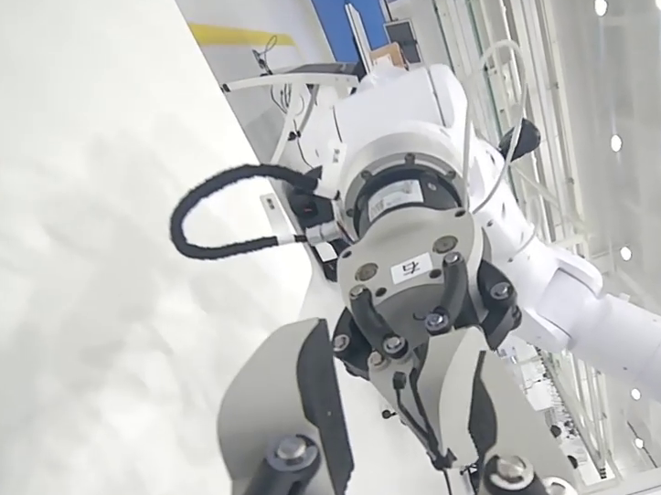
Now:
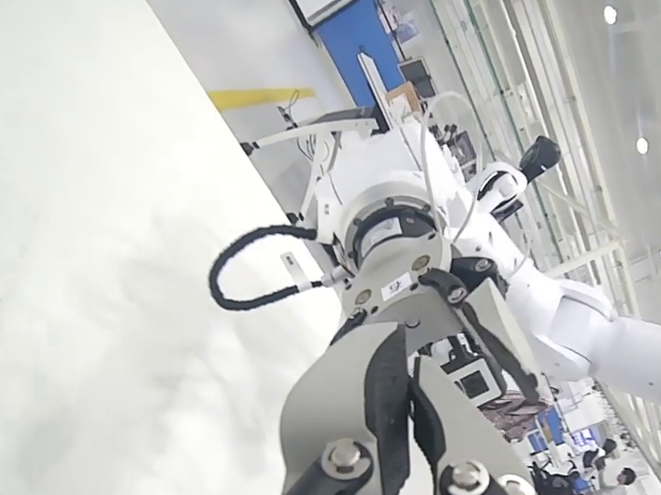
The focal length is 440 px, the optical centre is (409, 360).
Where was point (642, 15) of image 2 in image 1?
[631, 11]
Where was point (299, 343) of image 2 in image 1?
[264, 304]
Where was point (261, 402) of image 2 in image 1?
[218, 361]
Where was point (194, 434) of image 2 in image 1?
[141, 389]
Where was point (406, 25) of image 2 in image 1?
out of view
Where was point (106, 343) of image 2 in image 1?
[44, 280]
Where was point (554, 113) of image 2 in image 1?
[535, 98]
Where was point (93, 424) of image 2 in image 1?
[24, 369]
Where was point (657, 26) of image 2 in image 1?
[646, 24]
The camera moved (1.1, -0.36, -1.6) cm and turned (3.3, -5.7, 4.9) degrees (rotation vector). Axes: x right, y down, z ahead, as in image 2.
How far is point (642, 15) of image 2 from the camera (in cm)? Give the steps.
Same point in image 1: (631, 11)
Lens distortion: too large to triangulate
Estimated depth ≈ 434.7 cm
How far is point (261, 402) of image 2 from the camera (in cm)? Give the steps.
Same point in image 1: (218, 361)
Lens distortion: small
Corrected for the turn = (218, 361) rotated by (-3.3, 5.7, -4.9) degrees = (269, 400)
Parallax in x = 269 - 261 = 8 px, too small to triangulate
Estimated depth ≈ 40.3 cm
